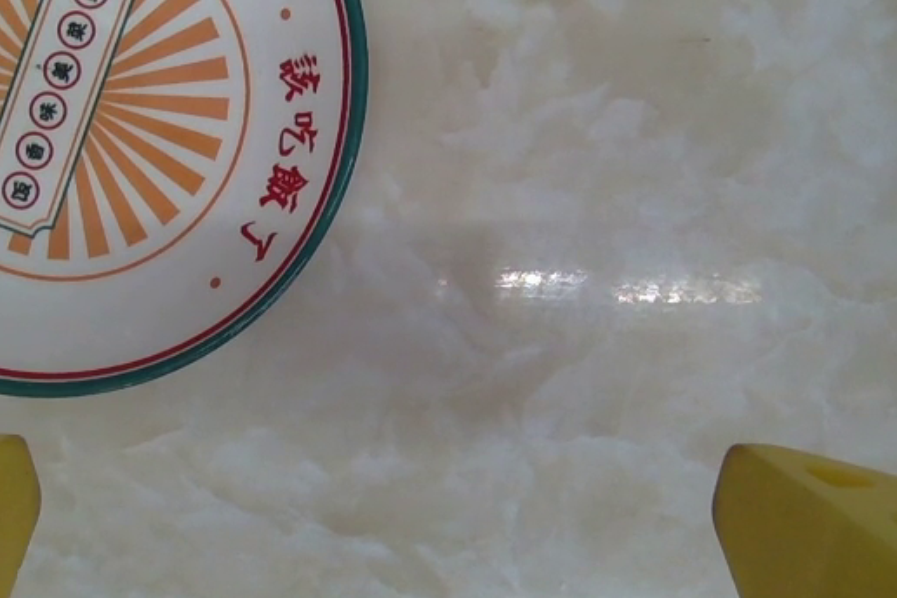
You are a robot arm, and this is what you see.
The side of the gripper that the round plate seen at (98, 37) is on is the left.
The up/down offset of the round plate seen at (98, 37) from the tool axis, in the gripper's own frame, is 2.8 cm up.
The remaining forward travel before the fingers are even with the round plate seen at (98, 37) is 16.4 cm.
